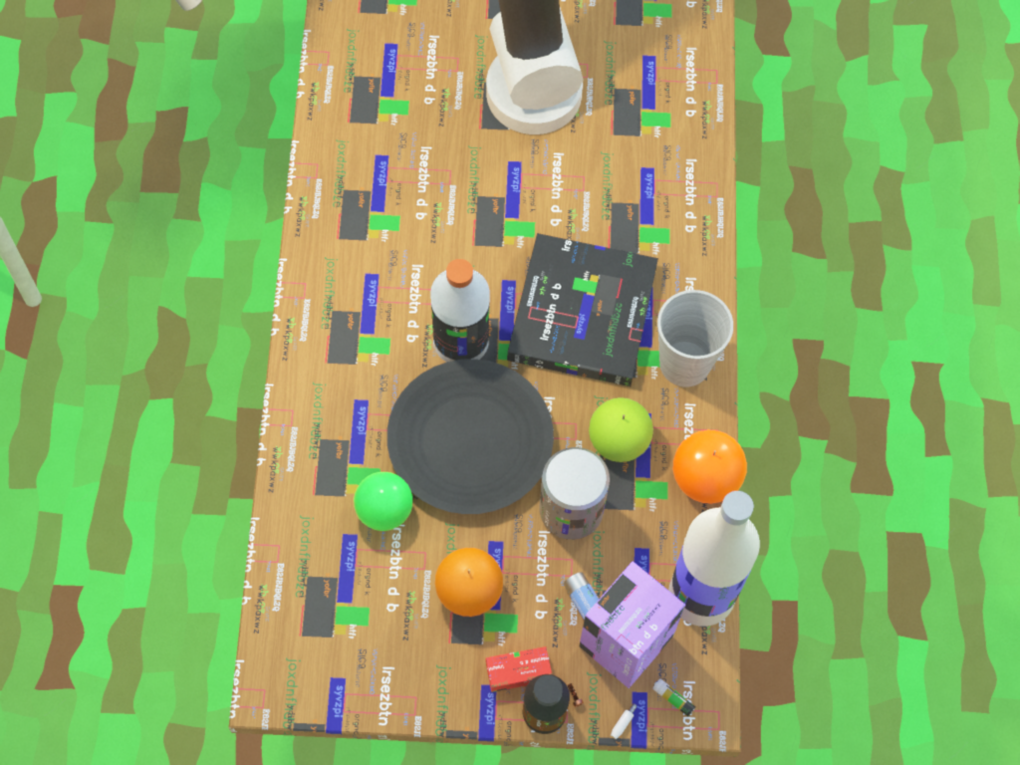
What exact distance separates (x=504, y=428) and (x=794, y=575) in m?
0.886

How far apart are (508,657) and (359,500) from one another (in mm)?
243

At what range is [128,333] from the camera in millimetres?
2939

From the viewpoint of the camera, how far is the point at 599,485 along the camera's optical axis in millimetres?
1936

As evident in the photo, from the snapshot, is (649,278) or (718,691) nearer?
(718,691)

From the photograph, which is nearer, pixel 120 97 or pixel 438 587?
pixel 438 587

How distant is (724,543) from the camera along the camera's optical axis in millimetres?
1783

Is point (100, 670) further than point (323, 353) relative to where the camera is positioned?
Yes

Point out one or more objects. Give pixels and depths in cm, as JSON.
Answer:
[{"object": "bottle", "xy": [460, 313], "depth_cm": 198.8}]

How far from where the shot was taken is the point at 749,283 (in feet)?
9.830

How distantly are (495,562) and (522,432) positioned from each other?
18.1cm

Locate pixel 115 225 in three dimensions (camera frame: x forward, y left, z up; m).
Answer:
(3.019, 0.676, 0.268)

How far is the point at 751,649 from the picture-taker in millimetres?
2743

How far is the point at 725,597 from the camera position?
74.37 inches

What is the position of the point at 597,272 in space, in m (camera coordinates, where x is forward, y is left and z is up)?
(2.135, -0.105, 0.133)

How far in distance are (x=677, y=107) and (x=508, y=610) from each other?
0.700 m

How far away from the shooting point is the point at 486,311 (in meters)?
2.017

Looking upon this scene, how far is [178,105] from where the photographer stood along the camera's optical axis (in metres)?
3.117
